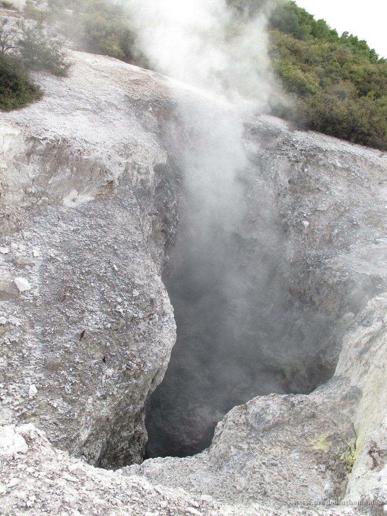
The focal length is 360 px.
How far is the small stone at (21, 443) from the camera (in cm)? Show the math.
Edges: (17, 433), (17, 453)
Real size ≈ 22.2 cm
Size in pixels = 453 - 433 = 20 px
Distance = focal length * real size / size in pixels = 360 * 22.2 / 20 = 399.6 cm
